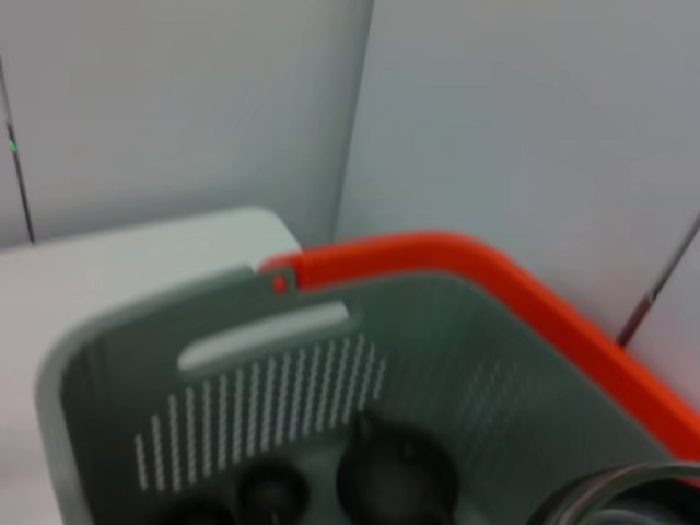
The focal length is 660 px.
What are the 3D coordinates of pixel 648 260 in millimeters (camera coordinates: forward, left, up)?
(428, -186, 3)

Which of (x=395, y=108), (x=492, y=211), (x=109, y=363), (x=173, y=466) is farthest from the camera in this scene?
(x=395, y=108)

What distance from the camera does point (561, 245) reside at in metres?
0.487

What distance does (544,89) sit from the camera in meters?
0.464

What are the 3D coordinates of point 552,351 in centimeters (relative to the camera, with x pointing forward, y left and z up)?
(36.8, -10.8, -4.8)

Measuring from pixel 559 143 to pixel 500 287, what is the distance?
14.1 cm

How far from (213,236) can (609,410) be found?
0.417 metres

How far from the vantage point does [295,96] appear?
64.4 centimetres

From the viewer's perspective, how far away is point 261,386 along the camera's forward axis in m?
0.399

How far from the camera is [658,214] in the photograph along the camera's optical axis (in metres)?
0.413

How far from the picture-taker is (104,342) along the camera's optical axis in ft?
0.969

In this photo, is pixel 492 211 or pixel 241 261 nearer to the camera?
pixel 492 211

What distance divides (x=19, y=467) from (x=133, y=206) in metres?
0.284

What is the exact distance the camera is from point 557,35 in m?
0.442

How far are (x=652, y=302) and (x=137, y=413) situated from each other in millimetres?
323

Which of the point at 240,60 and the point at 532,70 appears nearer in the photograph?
the point at 532,70

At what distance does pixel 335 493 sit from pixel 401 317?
0.439 ft

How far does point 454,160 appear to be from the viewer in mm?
568

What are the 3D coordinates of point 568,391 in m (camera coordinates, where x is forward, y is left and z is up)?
(0.367, -0.116, -0.069)

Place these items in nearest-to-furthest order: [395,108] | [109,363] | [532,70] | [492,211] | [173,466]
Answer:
[109,363] → [173,466] → [532,70] → [492,211] → [395,108]

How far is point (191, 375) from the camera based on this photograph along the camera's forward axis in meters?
0.359

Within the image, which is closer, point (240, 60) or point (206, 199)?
point (240, 60)

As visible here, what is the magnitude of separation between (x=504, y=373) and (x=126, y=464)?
0.223 m
